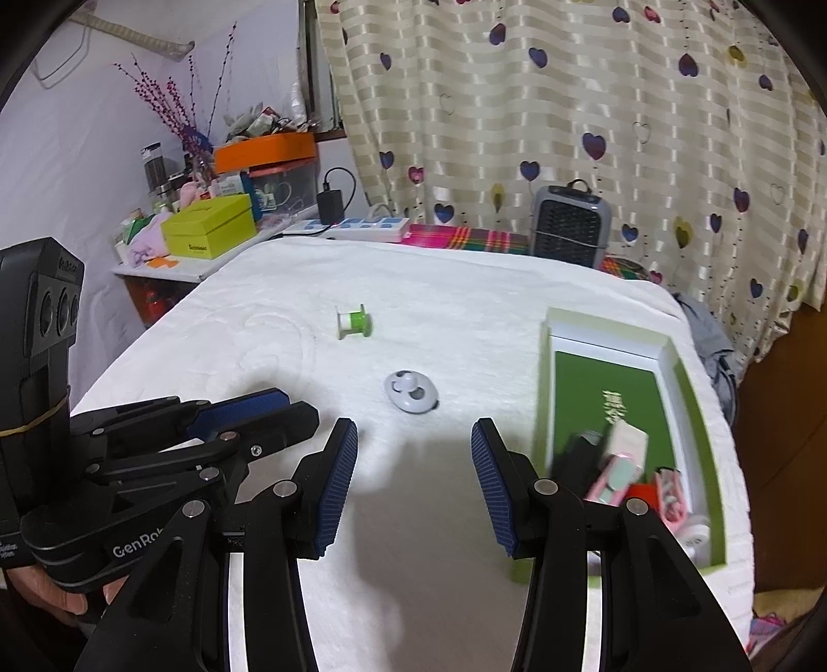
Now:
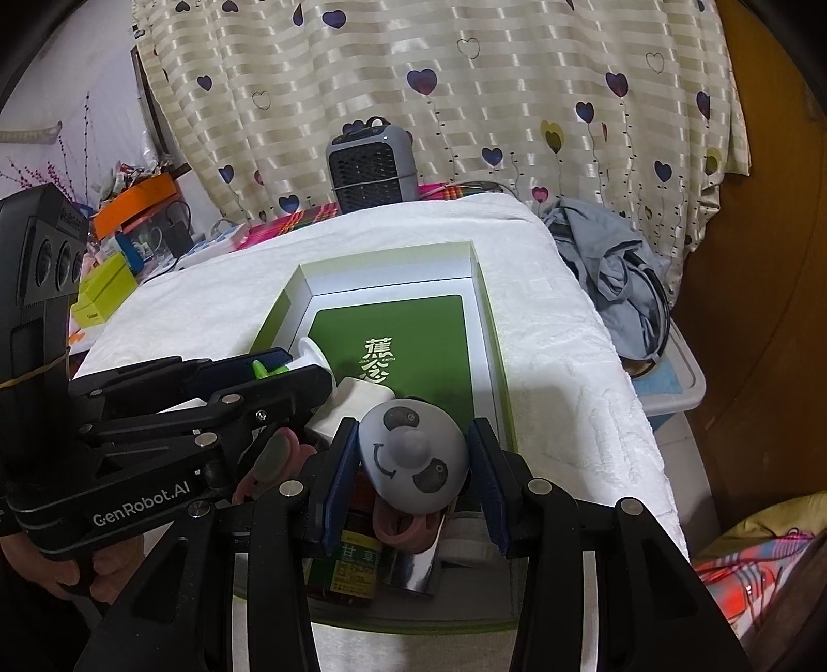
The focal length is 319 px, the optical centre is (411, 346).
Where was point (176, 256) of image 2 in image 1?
[326, 223]
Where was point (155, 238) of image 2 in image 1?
[283, 193]
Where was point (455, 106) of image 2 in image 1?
[614, 178]
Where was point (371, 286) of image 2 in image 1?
[588, 342]
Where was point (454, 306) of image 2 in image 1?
[650, 380]
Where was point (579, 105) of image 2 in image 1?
[713, 216]
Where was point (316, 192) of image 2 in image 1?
[471, 210]
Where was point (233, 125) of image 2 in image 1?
[403, 113]
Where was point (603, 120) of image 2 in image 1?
[723, 230]
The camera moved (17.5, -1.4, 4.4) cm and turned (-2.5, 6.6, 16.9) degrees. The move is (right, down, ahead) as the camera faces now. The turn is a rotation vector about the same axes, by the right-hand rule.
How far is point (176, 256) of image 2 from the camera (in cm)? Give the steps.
Match in image 1: (326, 223)
Lens distortion: too large to triangulate
Depth ≈ 50.0 cm
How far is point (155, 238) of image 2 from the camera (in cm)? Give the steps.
Match in image 1: (283, 193)
Lens distortion: too large to triangulate
Depth ≈ 64.6 cm
